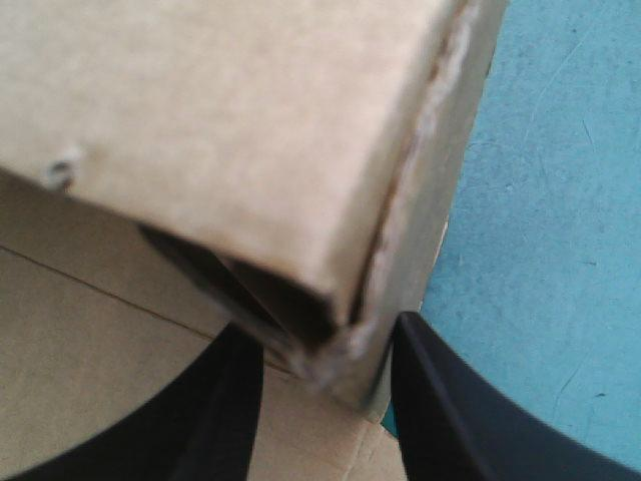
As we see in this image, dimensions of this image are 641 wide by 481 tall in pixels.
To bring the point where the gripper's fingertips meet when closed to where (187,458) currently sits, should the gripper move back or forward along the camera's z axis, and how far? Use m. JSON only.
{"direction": "back", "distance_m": 0.059}

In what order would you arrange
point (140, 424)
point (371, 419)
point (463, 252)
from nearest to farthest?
point (140, 424) → point (371, 419) → point (463, 252)

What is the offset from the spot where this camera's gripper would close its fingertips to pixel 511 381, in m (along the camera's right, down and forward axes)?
(0.083, 0.040, 0.096)

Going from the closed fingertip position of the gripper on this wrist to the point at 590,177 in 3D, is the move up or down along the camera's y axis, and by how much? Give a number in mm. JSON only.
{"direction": "up", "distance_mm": 51}

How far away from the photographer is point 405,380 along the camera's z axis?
0.104 m

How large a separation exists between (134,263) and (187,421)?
0.205 meters

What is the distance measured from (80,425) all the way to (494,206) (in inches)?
8.96

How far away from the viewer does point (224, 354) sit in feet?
0.313

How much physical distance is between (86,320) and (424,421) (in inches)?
8.62

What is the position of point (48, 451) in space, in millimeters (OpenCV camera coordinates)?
(-132, 114, 243)

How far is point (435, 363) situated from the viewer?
0.305ft

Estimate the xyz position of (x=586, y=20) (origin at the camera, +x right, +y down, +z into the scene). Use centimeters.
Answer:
(13.8, -10.2, 25.8)

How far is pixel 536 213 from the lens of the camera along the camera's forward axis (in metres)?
0.236

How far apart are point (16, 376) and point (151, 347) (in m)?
0.074

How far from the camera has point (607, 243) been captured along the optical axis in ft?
0.746

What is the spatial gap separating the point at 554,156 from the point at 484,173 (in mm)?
34

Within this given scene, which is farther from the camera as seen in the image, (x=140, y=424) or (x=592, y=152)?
(x=592, y=152)

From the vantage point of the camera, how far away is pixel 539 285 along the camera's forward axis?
0.745 ft

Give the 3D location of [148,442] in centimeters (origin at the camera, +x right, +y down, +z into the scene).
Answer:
(-2.3, 3.1, 6.8)

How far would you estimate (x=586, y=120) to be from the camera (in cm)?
24.4

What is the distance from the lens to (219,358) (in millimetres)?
94

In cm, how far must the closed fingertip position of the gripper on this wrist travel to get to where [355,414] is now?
11.8

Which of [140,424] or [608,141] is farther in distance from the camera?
[608,141]

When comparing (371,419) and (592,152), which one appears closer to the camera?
(371,419)

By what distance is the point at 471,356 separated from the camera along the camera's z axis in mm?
224

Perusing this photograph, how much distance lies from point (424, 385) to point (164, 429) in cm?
4.5

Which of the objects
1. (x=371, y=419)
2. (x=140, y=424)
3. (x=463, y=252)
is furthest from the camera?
(x=463, y=252)
